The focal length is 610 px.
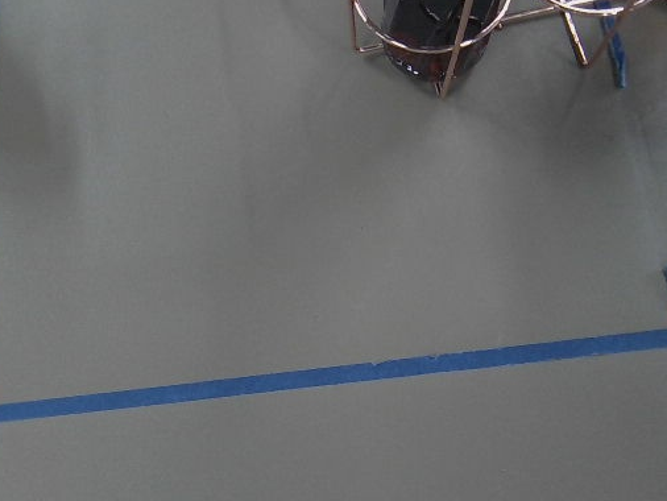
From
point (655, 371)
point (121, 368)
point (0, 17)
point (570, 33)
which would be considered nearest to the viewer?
point (655, 371)

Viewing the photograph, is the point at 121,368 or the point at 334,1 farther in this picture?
the point at 334,1

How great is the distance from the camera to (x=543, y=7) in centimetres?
38.0

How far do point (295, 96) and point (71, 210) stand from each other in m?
0.156

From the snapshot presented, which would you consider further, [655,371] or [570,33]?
[570,33]

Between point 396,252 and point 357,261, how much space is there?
0.023 meters

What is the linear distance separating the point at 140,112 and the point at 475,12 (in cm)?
21.4

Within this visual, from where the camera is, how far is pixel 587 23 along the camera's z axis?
37.6 cm

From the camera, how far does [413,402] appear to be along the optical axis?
1.098 ft

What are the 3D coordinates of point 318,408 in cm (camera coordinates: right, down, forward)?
(-0.8, 8.6, 33.8)

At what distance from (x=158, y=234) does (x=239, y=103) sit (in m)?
0.096

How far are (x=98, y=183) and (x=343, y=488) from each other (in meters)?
0.233

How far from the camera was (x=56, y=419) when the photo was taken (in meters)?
0.348

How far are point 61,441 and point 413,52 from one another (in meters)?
0.296

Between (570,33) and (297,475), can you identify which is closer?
(297,475)

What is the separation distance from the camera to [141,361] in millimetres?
352

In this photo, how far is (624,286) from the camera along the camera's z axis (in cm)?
33.9

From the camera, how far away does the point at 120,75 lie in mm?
397

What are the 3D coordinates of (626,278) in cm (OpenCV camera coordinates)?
(16.1, 1.5, 34.0)

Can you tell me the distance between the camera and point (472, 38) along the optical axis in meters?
0.322

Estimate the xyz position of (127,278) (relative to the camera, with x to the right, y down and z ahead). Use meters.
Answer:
(-0.123, 0.017, 0.364)

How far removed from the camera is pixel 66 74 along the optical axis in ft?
1.314

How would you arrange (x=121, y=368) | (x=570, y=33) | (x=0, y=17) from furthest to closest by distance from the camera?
(x=0, y=17) > (x=570, y=33) > (x=121, y=368)
